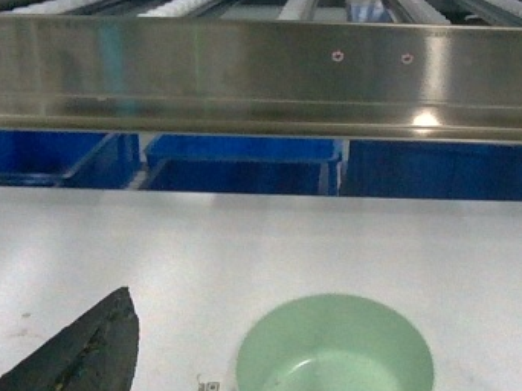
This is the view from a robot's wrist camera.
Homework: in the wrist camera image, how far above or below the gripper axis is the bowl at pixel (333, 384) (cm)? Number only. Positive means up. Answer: -25.0
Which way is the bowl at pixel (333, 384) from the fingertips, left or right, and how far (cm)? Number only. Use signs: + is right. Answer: -1.5
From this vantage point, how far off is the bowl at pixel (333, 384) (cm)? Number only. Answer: 40.1
